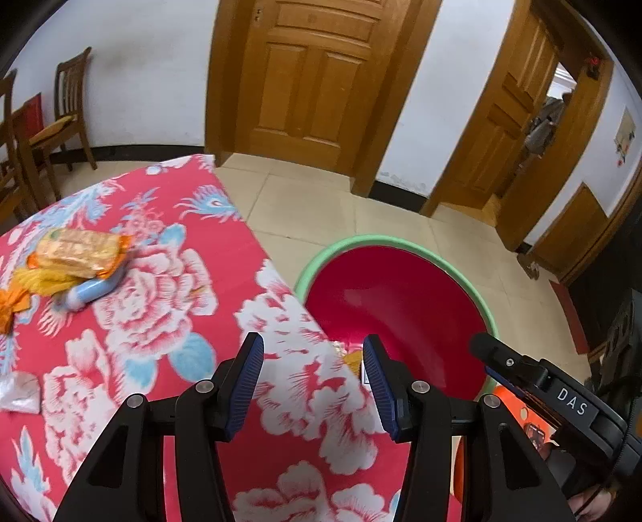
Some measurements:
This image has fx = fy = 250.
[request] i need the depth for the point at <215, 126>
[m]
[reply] 1.080 m, roughly.
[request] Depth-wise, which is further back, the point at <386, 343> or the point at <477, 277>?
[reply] The point at <477, 277> is deeper.
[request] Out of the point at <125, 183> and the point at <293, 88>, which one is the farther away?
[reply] The point at <293, 88> is the more distant one.
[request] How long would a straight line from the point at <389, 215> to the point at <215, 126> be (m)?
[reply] It comes to 1.084 m.
